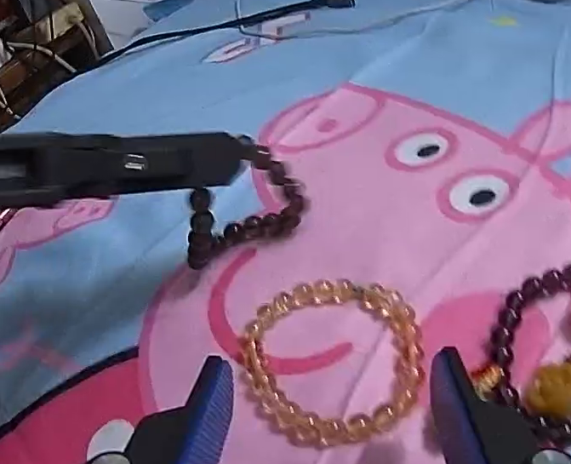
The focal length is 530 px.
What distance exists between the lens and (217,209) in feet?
0.84

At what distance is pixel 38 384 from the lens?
211mm

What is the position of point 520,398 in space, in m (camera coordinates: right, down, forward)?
(0.066, 0.048, 0.133)

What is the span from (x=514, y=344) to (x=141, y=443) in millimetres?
114

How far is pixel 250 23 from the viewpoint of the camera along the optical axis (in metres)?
0.47

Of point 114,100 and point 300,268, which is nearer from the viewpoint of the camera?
point 300,268

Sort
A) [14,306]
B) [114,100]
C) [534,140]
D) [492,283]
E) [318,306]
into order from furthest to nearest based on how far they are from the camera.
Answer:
[114,100]
[14,306]
[534,140]
[318,306]
[492,283]

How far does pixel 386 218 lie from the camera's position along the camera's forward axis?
21.1cm

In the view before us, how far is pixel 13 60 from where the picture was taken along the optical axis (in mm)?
702

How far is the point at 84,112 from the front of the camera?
1.459 ft

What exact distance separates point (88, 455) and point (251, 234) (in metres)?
0.12

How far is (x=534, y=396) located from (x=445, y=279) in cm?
5.8

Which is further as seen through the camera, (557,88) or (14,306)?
(14,306)

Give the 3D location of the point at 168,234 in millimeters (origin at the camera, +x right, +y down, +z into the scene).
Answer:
(-58, 1, 256)

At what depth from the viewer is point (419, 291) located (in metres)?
0.18

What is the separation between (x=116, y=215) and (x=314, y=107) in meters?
0.13

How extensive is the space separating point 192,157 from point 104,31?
0.67 meters

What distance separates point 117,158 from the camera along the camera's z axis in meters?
0.15

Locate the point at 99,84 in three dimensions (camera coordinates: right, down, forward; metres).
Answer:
(-0.188, -0.147, 0.490)

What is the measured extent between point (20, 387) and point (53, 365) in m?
0.02

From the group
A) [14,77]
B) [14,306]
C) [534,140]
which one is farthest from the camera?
[14,77]

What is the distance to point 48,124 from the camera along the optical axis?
1.530 ft

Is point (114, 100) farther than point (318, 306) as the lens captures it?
Yes
